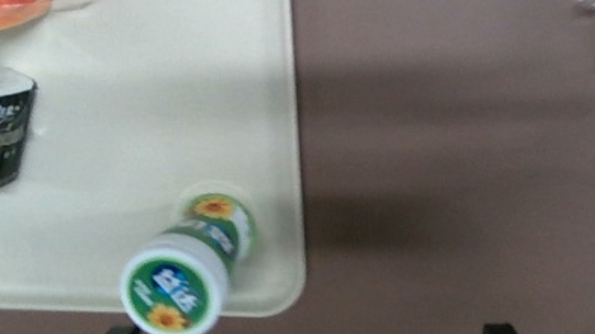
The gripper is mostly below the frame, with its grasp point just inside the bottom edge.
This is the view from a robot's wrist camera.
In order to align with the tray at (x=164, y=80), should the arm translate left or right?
left
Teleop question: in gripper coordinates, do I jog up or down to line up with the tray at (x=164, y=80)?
up
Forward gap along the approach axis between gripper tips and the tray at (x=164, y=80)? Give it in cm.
21.1 centimetres
